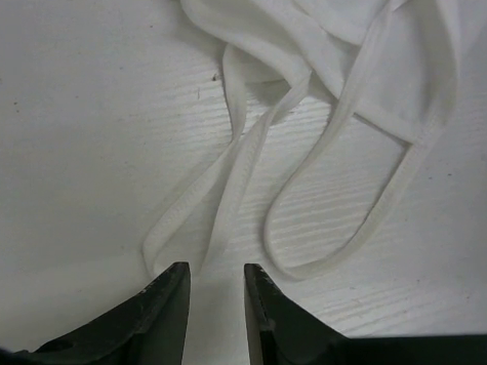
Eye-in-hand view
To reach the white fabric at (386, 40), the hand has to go right.
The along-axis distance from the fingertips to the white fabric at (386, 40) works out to ninety-nine millimetres.
